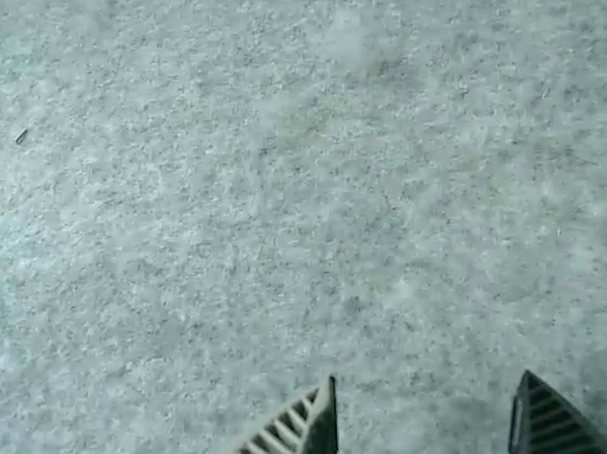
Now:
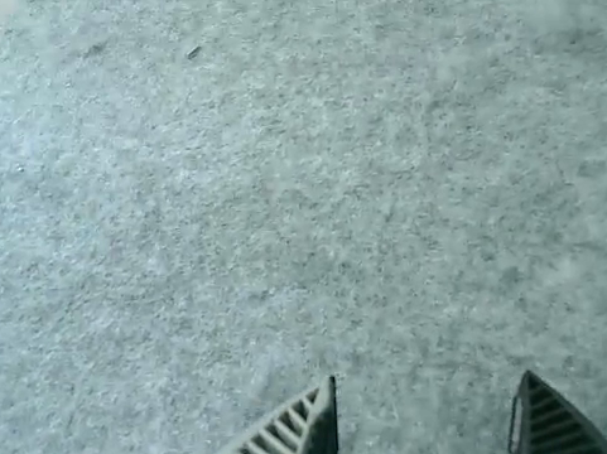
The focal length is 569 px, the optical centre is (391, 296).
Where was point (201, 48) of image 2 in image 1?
[28, 131]
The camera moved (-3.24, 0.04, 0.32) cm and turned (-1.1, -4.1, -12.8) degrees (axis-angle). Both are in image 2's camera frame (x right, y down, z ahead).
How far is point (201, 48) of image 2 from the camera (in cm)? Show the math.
Match in image 1: (28, 131)
Lens distortion: small
With the camera's turn undone = (28, 131) rotated by (1.1, 4.1, 12.8) degrees = (125, 56)
Shift in x = 125 − 201 = -76 px
Pixels from centre = 125 − 391 = -266 px
Depth = (focal length × move right − pixels from centre × move ahead) / shift = (569 × (-3.24) − (-266) × 0.32) / (-76) = (-1843.56 − (-85.12)) / (-76) = -1758.44 / (-76) = 23.1 cm
